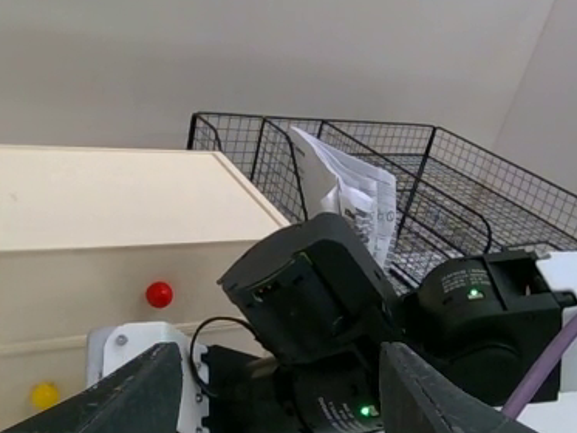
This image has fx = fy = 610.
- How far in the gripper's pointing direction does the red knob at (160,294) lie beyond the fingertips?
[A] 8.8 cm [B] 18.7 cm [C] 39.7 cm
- B
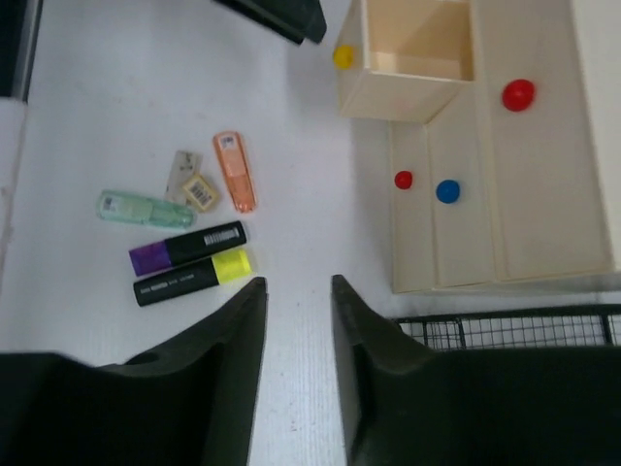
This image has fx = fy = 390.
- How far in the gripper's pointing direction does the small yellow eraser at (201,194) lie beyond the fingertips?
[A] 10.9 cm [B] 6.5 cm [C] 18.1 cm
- C
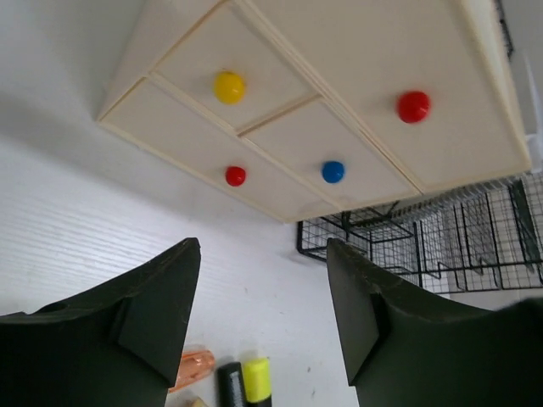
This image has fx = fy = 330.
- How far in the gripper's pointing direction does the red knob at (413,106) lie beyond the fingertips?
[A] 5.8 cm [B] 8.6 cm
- B
